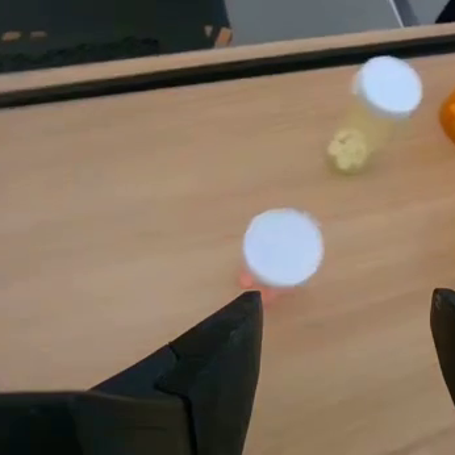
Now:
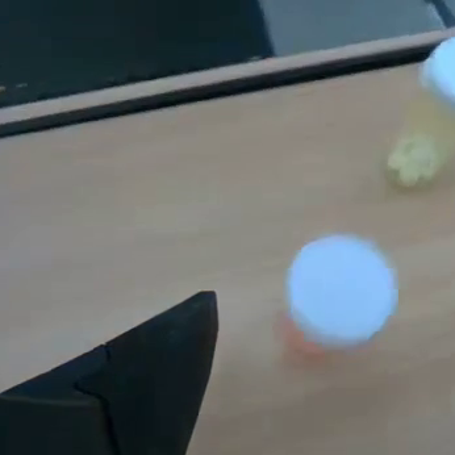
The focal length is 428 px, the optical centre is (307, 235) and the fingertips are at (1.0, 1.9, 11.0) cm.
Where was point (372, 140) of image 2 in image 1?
[316, 129]
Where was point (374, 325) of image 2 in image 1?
[306, 276]
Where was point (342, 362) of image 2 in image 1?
[284, 311]
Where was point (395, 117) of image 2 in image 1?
[335, 111]
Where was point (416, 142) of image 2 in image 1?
[349, 135]
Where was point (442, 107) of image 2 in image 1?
[368, 111]
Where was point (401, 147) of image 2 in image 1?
[338, 138]
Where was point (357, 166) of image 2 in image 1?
[302, 152]
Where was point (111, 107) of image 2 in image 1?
[93, 85]
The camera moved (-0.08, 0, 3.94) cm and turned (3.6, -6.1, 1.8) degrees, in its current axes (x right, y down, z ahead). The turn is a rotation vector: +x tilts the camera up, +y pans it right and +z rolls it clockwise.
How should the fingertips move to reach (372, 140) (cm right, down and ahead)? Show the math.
Same point in image 1: (316, 129)
Lens distortion: small, but the parallax is too slight for a reliable depth
Estimated depth ≈ 19.0 cm
Right of the camera = (x - centre x) * depth / focal length = (372 - 307) * 19.0 / 428 = 2.9 cm
Down from the camera = (y - centre y) * depth / focal length = (140 - 235) * 19.0 / 428 = -4.2 cm
From the fingertips = (right, down, depth) - fingertips = (2.9, -4.2, 19.0) - (1.0, 1.9, 11.0) = (1.9, -6.1, 8.0) cm
Would closing now pinch that exact spot? no
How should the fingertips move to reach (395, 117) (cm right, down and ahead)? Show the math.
Same point in image 1: (335, 111)
Lens distortion: small
With the camera's turn undone = (335, 111) rotated by (-3.6, 6.1, -1.8) degrees = (377, 137)
Shift in y = 137 - 117 = 20 px
Pixels from centre = 137 - 235 = -98 px
Depth = (focal length * move down - pixels from centre * move ahead) / shift = (428 * 0 - (-98) * 3.94) / 20 = (0 - (-386.12)) / 20 = 386.12 / 20 = 19.3 cm
Right of the camera = (x - centre x) * depth / focal length = (395 - 307) * 19.3 / 428 = 4.0 cm
Down from the camera = (y - centre y) * depth / focal length = (117 - 235) * 19.3 / 428 = -5.3 cm
From the fingertips = (right, down, depth) - fingertips = (4.0, -5.3, 19.3) - (1.0, 1.9, 11.0) = (3.0, -7.2, 8.3) cm
Would closing now pinch that exact spot? no
